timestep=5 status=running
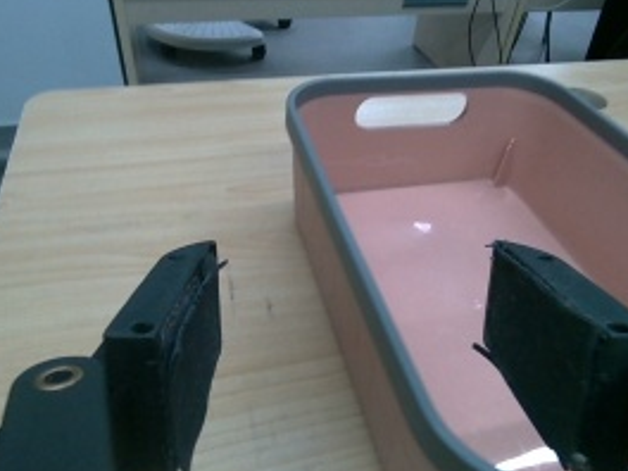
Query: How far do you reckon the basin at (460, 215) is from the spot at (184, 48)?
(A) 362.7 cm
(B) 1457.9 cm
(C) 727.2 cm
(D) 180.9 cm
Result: D
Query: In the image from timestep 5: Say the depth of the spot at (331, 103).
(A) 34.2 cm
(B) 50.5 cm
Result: A
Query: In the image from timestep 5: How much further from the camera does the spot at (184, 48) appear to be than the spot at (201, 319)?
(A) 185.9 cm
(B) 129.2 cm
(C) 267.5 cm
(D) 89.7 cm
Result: A
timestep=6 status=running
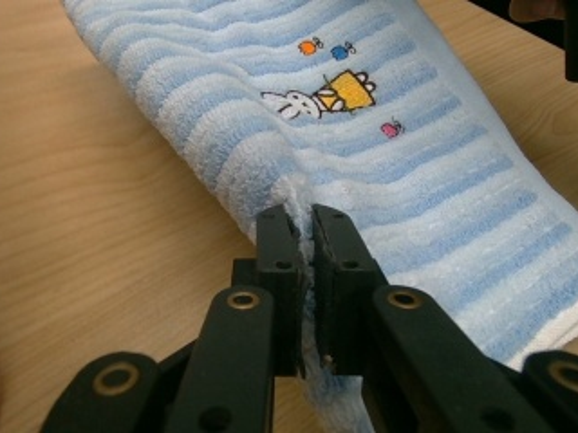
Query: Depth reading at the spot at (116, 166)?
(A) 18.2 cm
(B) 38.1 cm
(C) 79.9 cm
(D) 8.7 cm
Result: A
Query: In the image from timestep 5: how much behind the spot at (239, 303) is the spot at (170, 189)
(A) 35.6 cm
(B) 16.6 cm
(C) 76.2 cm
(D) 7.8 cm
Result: D
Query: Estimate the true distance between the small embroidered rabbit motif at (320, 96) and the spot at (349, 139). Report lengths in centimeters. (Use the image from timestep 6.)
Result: 2.8 cm.
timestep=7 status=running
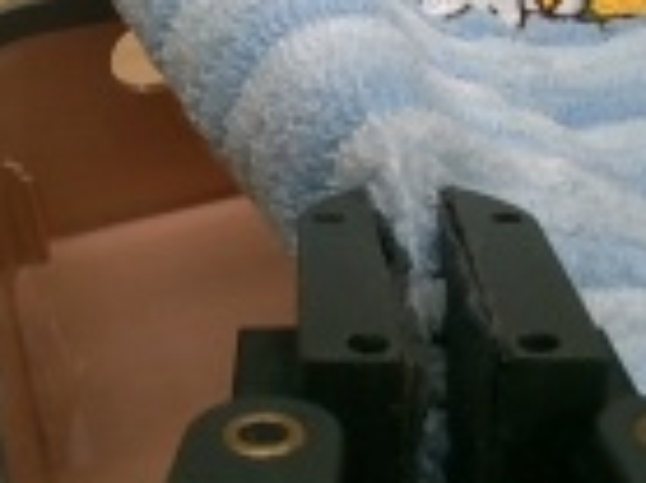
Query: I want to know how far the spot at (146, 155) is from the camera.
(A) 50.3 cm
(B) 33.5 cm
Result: B
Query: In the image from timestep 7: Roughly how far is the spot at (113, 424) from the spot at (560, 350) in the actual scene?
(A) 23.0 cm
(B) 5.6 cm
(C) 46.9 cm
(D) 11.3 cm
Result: A
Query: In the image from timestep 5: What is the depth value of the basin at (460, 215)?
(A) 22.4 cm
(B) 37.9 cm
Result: B
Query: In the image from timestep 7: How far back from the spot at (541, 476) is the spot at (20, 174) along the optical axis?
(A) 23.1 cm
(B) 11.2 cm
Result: A
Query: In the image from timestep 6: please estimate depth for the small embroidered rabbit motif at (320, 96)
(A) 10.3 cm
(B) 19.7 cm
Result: B
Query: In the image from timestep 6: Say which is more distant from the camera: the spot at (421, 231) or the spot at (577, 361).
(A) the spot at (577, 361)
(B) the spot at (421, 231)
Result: B
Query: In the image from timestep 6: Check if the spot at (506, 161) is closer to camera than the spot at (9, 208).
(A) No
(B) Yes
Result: A
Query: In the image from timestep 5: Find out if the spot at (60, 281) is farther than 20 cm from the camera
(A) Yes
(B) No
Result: A
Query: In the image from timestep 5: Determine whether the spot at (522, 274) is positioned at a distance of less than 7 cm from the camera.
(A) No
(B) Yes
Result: A
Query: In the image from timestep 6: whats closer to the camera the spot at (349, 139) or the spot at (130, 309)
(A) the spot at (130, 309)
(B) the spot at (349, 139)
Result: A
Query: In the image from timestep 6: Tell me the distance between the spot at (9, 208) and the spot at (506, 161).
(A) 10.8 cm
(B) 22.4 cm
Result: B
